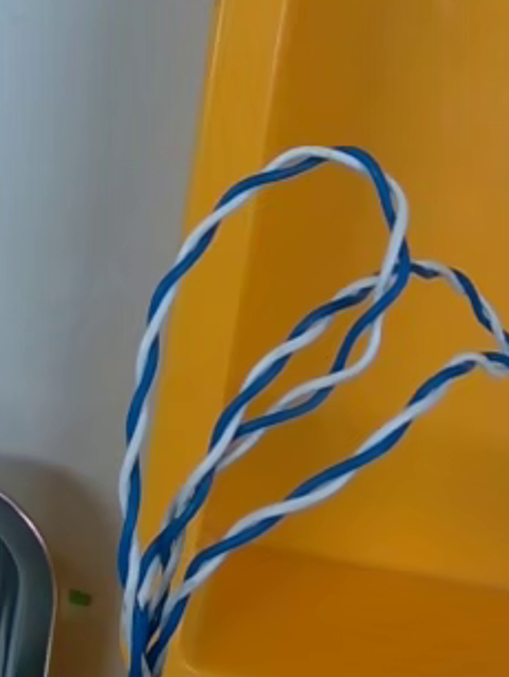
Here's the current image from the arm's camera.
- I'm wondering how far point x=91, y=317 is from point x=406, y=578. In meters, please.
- ~0.134 m
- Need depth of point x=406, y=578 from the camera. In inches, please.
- 11.8 in.
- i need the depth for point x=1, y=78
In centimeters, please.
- About 25.8 cm from the camera.
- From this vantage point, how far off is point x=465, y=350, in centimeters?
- The depth is 28.2 cm.
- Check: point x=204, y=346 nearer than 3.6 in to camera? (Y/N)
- N
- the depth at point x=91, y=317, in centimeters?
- Close to 27.9 cm.
